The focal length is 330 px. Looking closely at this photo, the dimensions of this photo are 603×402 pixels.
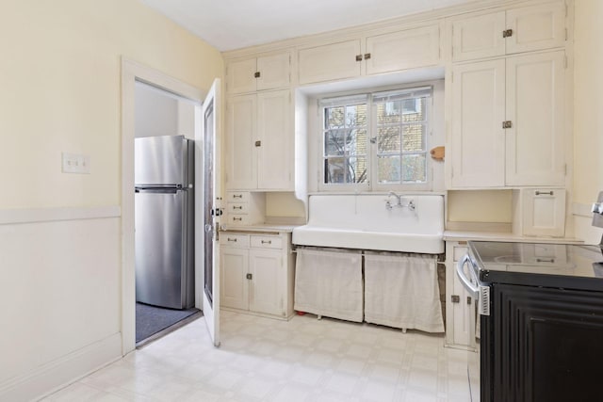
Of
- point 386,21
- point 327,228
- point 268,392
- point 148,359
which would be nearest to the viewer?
point 268,392

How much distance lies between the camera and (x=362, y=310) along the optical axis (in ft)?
8.87

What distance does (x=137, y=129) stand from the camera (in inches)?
150

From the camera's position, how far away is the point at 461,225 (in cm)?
276

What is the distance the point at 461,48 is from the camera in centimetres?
247

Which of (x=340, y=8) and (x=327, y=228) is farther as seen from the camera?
(x=327, y=228)

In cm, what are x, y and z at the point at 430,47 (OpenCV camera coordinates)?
(101, -121, 256)

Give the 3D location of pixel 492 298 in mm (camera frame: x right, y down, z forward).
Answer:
(651, 334, 1110)

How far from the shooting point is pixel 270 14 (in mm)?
2617

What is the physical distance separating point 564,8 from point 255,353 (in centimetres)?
317

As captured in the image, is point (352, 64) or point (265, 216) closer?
point (352, 64)

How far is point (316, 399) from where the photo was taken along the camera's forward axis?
1.74 meters

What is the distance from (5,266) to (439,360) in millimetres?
2576

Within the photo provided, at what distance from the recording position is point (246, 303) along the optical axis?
302 centimetres

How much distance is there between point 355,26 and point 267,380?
2768 millimetres

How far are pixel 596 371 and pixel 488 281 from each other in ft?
1.34

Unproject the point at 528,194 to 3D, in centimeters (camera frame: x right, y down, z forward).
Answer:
(162, -5, 232)

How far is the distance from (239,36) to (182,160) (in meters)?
1.26

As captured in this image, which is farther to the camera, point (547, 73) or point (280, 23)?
point (280, 23)

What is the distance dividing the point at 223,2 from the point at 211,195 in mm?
1462

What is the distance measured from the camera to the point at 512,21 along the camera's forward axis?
233cm

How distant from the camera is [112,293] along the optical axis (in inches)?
86.2

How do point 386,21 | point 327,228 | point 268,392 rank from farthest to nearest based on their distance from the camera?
point 327,228
point 386,21
point 268,392
